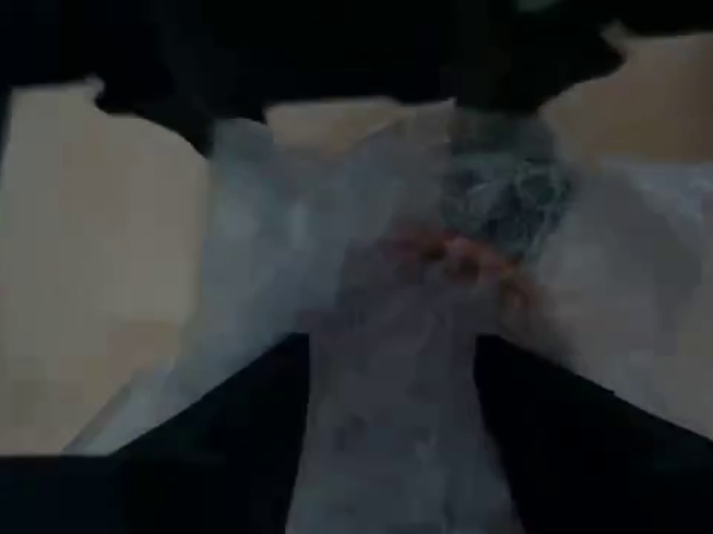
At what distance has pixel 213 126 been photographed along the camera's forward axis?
0.478 feet

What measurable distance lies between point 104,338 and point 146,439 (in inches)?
8.06

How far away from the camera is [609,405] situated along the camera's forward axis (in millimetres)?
71

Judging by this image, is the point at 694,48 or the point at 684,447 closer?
the point at 684,447

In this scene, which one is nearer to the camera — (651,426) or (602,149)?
(651,426)

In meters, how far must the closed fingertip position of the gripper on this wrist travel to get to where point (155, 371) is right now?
0.168

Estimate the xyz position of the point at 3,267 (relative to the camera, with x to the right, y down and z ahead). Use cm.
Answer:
(-18.5, 0.0, 24.6)

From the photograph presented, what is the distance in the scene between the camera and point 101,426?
232mm

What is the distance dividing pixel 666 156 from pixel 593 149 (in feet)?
0.113

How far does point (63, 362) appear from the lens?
0.238m

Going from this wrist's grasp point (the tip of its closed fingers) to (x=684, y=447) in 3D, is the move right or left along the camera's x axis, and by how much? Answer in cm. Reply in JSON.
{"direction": "right", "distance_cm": 3.2}

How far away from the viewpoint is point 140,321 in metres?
0.238

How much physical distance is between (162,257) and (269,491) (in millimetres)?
195

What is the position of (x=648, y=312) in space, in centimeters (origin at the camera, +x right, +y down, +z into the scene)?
(13.5, 2.1, 22.4)

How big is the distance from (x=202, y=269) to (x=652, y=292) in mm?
216

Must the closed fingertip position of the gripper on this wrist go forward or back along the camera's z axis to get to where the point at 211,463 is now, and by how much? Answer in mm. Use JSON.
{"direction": "back", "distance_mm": 60}

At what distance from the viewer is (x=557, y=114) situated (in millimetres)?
239

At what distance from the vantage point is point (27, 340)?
0.240 metres

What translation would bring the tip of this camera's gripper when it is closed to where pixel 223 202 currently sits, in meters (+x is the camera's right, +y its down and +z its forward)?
(-0.076, -0.052, 0.134)

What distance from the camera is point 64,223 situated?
0.247 m

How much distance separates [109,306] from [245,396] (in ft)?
0.660

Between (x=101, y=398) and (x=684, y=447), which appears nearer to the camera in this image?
(x=684, y=447)

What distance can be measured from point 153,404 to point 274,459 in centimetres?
18.5

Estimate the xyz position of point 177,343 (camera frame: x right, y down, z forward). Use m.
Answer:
(-0.089, 0.038, 0.235)

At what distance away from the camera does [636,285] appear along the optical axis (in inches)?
8.84
